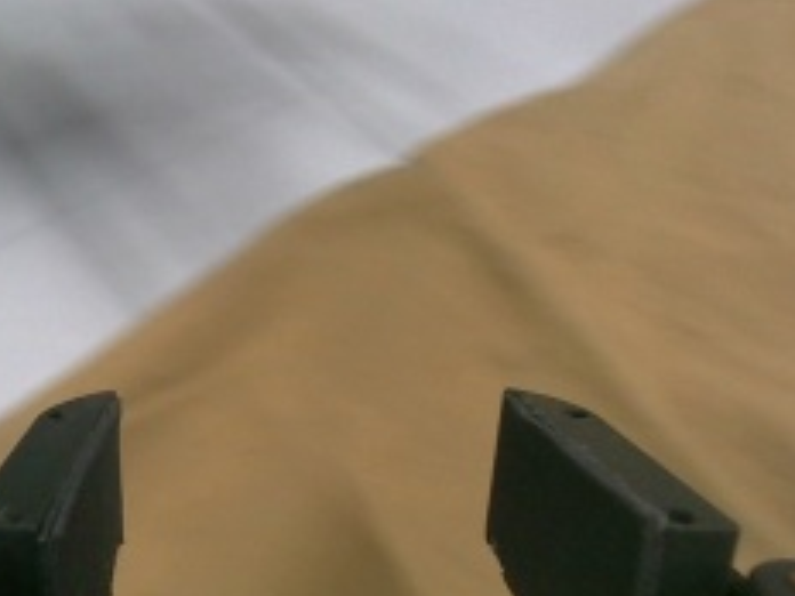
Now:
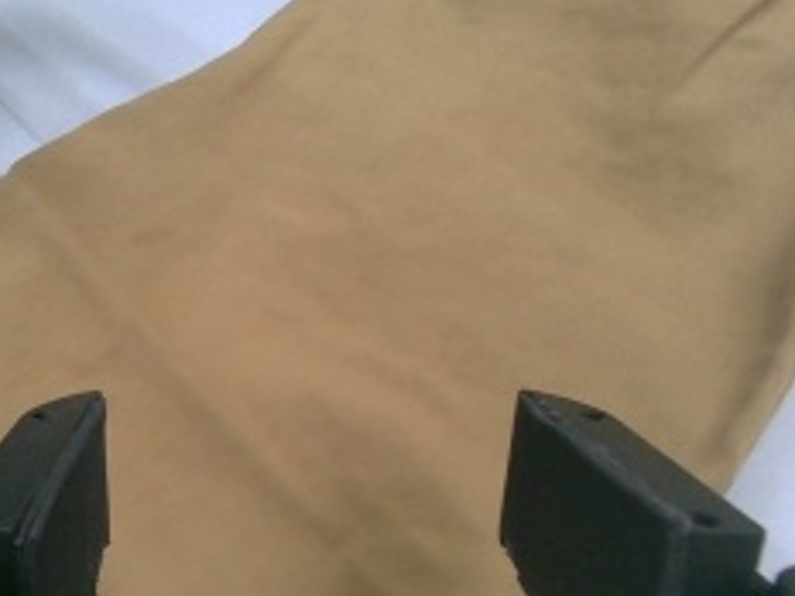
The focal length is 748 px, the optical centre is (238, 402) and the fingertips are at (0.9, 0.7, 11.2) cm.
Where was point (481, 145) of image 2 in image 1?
out of view
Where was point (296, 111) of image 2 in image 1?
[684, 128]
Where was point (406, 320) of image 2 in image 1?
out of view
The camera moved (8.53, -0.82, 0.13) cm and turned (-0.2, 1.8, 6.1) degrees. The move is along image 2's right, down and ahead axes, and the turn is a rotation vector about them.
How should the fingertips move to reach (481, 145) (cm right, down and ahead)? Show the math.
Same point in image 1: out of view, so can't triangulate
Estimated depth ~ 18.0 cm
Right of the camera = (x - centre x) * depth / focal length = (481 - 238) * 18.0 / 748 = 5.8 cm
Down from the camera = (y - centre y) * depth / focal length = (145 - 402) * 18.0 / 748 = -6.2 cm
Offset = (right, down, depth) - fingertips = (5.8, -6.2, 18.0) - (0.9, 0.7, 11.2) = (4.9, -6.9, 6.8) cm
Would closing now pinch that exact spot? no
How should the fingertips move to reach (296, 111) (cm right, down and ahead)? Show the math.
Same point in image 1: (684, 128)
Lens distortion: small
Without the rotation = (684, 128) rotated by (0.2, -1.8, -6.1) degrees = (622, 86)
Parallax in x = 622 - 296 = 326 px
Pixels from centre = 622 - 238 = 384 px
Depth = (focal length * move right - pixels from centre * move ahead) / parallax = (748 * 8.53 - 384 * 0.13) / 326 = (6380.44 - 49.92) / 326 = 6330.52 / 326 = 19.4 cm
Right of the camera = (x - centre x) * depth / focal length = (296 - 238) * 19.4 / 748 = 1.5 cm
Down from the camera = (y - centre y) * depth / focal length = (111 - 402) * 19.4 / 748 = -7.5 cm
Offset = (right, down, depth) - fingertips = (1.5, -7.5, 19.4) - (0.9, 0.7, 11.2) = (0.6, -8.2, 8.2) cm
Would closing now pinch that exact spot? no
